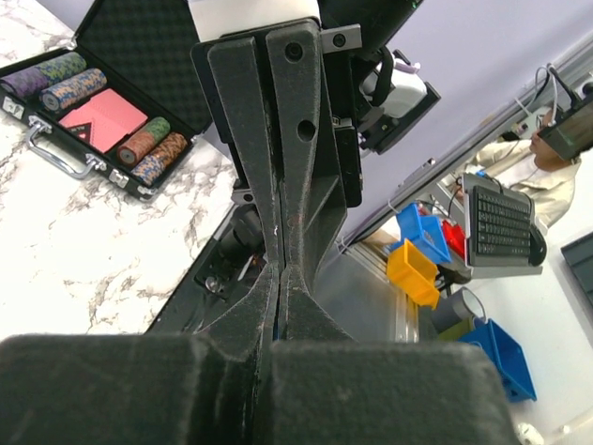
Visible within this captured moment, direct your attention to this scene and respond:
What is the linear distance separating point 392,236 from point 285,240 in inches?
37.87

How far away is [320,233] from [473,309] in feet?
9.377

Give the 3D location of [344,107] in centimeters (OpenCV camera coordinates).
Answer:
(2.6, -6.1, 19.6)

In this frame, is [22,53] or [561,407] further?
[561,407]

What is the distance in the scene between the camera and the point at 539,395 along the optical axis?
6.744 feet

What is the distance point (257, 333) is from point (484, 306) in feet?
10.079

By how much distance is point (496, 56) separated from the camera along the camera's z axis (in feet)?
2.246

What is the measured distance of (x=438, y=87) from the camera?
0.736 m

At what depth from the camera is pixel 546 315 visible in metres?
2.300

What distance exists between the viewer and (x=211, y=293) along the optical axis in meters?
0.633

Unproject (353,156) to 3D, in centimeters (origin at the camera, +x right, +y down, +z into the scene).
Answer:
(3.1, -3.6, 19.8)

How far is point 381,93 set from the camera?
11.80 inches

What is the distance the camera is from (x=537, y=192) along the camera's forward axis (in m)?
1.408

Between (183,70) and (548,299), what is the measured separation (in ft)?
8.537

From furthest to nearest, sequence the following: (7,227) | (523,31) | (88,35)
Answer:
(88,35) → (523,31) → (7,227)

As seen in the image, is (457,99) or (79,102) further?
(457,99)

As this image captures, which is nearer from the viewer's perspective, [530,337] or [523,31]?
[523,31]

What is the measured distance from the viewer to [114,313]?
513 mm

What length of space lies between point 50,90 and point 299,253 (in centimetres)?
65.4

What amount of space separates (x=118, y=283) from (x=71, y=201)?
154 millimetres

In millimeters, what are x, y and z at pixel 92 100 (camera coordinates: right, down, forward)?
(-379, -226, 682)

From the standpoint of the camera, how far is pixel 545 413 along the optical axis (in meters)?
1.978

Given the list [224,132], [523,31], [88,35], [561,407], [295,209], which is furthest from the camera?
[561,407]
